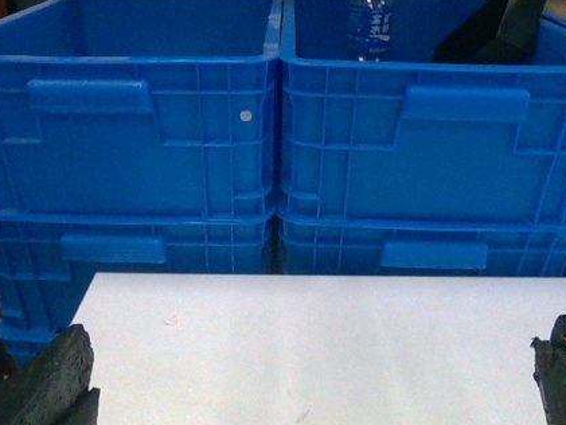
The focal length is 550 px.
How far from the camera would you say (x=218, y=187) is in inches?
19.98

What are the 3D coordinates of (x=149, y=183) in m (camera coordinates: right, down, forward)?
(-0.124, -0.027, 0.503)

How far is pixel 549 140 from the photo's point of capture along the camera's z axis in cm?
48.6

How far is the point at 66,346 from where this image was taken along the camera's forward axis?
0.09m

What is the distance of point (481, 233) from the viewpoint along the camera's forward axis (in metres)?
0.53

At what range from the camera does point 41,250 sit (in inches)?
21.23

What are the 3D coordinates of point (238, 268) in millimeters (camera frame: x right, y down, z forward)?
(-46, 57, 552)

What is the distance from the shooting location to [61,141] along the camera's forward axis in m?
0.48

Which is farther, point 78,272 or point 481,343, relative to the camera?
point 78,272

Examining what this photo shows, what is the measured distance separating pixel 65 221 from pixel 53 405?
464mm

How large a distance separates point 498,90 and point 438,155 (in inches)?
2.92

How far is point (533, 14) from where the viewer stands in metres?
0.63

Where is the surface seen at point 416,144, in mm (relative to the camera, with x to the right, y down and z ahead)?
(119, -61, 489)

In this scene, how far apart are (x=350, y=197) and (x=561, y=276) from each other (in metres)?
0.25

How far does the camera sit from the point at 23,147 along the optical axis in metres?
0.48

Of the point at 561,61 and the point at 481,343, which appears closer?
the point at 481,343

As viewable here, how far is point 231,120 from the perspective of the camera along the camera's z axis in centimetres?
47.4

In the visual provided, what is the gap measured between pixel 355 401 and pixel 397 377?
0.142ft

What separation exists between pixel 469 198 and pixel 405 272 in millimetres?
100

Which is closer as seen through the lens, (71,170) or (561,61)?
(71,170)

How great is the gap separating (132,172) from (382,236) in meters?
0.25
